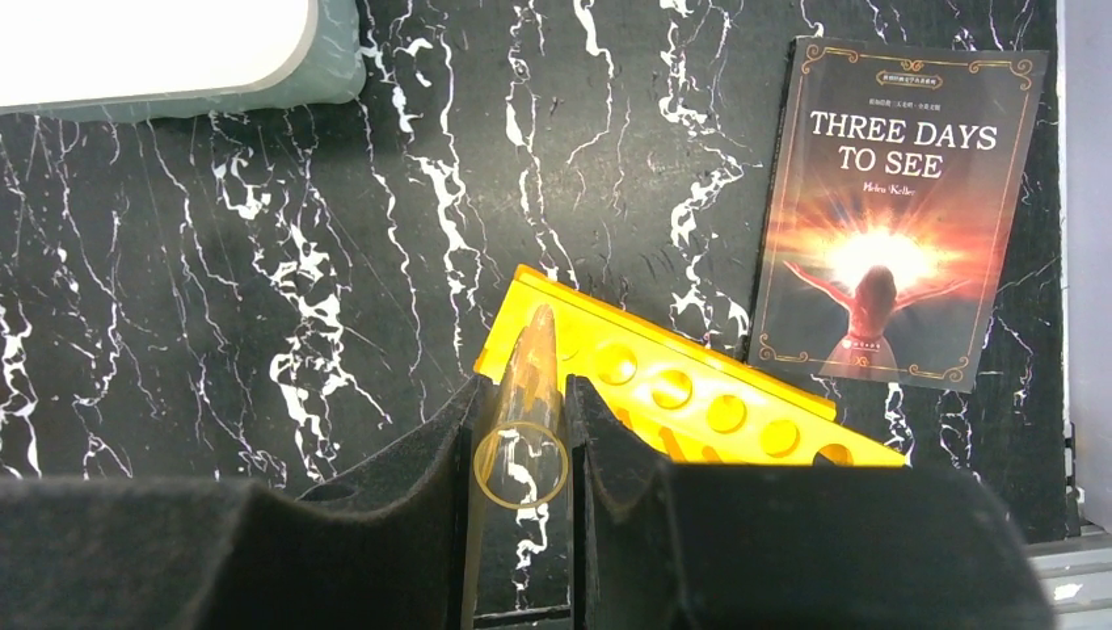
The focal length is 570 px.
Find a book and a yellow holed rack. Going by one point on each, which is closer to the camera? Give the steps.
Book: pixel (905, 118), depth ≈ 35.1 cm
Yellow holed rack: pixel (712, 412), depth ≈ 29.8 cm
Compare the depths: 29.8 < 35.1
Closer: yellow holed rack
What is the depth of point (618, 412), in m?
0.299
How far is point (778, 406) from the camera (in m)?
0.296
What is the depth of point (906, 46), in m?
0.347
